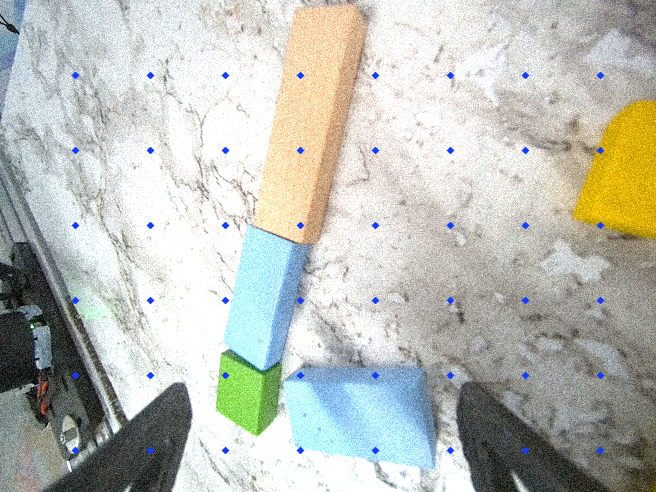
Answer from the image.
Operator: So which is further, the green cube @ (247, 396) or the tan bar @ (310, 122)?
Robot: The green cube.
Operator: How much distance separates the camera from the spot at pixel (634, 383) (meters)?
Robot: 0.09 meters.
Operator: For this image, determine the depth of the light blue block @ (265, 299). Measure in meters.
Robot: 0.13 meters.
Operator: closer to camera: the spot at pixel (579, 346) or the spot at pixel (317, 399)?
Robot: The spot at pixel (579, 346).
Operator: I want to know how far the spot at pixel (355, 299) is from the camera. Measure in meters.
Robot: 0.13 meters.
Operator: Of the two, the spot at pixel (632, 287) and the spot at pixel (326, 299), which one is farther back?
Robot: The spot at pixel (326, 299).
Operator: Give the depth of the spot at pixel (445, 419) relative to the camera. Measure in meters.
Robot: 0.11 meters.
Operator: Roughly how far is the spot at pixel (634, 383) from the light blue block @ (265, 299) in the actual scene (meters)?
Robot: 0.13 meters.
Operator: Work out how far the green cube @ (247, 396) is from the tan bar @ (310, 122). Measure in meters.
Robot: 0.12 meters.
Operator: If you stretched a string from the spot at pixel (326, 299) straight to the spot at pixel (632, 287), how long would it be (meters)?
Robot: 0.10 meters.
